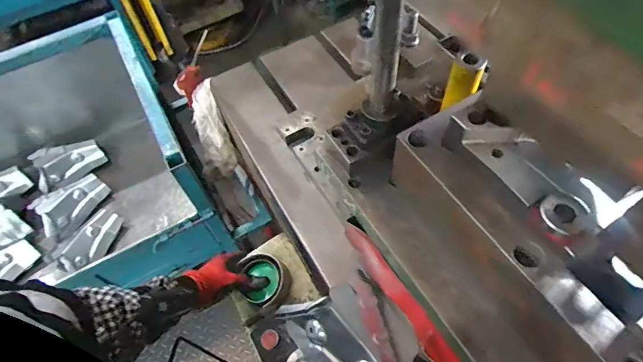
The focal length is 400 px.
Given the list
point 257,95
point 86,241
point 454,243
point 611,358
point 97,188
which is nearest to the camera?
point 611,358

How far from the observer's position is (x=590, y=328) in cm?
37.2

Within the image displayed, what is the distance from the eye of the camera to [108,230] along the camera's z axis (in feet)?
3.90

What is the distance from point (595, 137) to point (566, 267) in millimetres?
236

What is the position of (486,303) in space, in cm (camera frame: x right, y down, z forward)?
(19.8, 14.7, 47.6)

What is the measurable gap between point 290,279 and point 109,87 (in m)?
1.07

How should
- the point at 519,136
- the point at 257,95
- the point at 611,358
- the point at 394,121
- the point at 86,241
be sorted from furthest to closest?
the point at 86,241, the point at 257,95, the point at 394,121, the point at 519,136, the point at 611,358

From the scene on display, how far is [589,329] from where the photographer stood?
371 mm

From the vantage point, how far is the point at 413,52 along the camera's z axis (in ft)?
2.77

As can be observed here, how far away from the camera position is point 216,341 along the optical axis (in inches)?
52.59

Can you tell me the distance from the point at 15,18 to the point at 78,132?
1128 mm

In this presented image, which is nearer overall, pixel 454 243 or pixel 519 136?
pixel 519 136

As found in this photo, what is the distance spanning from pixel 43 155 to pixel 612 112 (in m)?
1.53

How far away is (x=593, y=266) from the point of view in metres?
0.38

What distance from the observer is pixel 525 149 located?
1.443 feet

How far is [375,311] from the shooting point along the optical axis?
0.58m

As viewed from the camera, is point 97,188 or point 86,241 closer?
point 86,241

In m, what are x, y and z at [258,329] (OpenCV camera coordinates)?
(-0.102, 0.240, 0.645)

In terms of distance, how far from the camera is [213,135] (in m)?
0.94

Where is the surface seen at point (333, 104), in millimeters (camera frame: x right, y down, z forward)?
(27, -168, 874)

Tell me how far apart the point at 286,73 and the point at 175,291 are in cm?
55.8

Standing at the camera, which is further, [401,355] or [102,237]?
[102,237]

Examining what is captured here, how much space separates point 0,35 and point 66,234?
1801 millimetres
